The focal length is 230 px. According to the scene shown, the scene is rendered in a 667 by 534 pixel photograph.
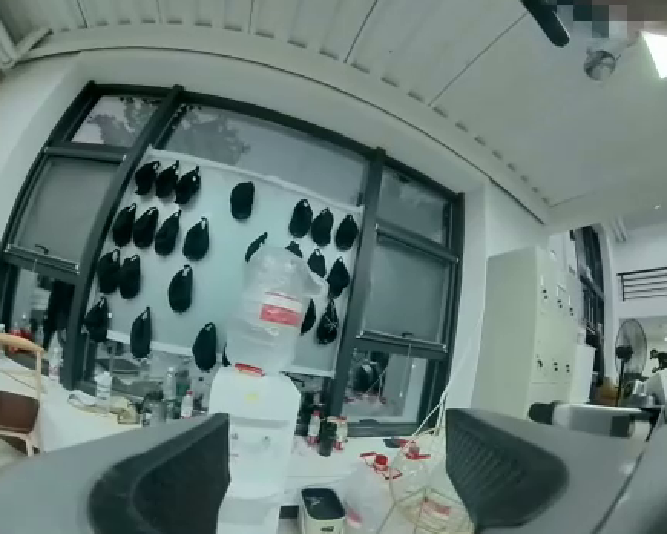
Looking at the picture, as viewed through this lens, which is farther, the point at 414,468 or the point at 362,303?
the point at 362,303

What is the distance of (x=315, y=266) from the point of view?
1480 mm

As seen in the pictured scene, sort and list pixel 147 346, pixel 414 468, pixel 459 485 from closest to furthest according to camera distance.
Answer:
pixel 459 485
pixel 414 468
pixel 147 346

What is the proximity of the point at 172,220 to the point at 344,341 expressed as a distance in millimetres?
1323

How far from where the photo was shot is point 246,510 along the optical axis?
1.886 feet

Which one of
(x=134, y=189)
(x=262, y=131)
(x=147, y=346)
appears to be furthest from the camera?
(x=262, y=131)

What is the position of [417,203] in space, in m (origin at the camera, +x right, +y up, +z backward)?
(0.743, 0.578, -1.992)

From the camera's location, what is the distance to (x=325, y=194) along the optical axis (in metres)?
1.702

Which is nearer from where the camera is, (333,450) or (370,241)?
(333,450)

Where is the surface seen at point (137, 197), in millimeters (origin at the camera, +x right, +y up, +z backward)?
(-1256, 491, -1230)

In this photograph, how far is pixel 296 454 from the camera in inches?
38.42

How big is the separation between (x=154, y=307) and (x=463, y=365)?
7.080ft

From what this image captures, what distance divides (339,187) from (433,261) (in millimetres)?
967

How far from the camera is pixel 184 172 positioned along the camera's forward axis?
4.486ft

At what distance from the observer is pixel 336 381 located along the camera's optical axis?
1328mm

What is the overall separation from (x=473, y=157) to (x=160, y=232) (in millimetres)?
2439

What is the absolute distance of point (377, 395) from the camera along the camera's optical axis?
1627mm

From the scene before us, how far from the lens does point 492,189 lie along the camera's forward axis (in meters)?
1.895

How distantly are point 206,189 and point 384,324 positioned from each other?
5.006 ft

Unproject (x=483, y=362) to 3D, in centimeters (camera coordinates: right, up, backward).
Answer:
(107.9, -65.5, -138.1)

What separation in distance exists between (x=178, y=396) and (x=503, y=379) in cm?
200.6

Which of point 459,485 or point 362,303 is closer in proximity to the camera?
point 459,485

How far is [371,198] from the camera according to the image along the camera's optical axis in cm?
171.0
